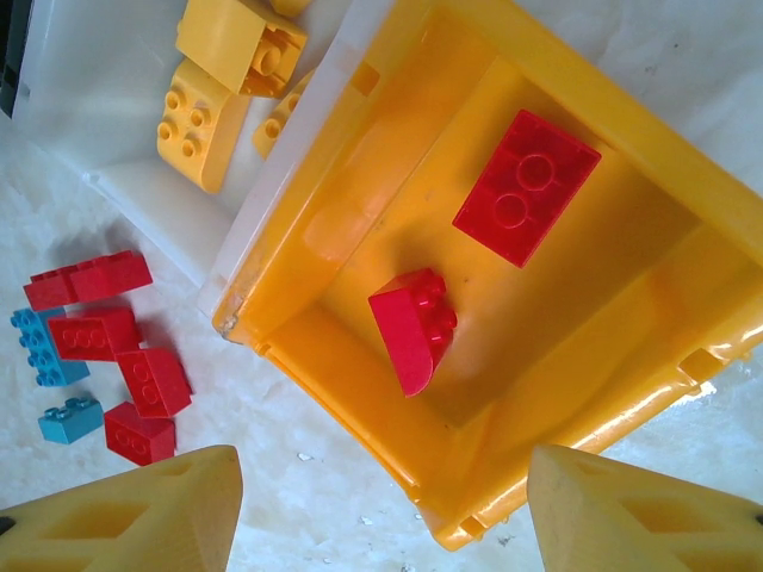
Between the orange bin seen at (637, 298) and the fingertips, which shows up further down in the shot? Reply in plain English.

In the shot, the fingertips appear further down.

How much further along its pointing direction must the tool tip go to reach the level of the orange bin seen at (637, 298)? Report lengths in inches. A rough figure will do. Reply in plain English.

In the pointing direction, the distance still to close between the jaws and the orange bin seen at (637, 298) is 3 in.

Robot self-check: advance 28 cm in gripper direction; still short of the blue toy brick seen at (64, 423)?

No.

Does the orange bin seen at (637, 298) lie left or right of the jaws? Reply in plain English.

From the hand's current position, the orange bin seen at (637, 298) is to the right.

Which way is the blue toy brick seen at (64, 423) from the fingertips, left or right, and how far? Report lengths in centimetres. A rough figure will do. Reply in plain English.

Lining my fingers up with the blue toy brick seen at (64, 423) takes a sideways move of 24 cm left.

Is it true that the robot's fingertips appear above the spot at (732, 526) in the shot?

Yes.

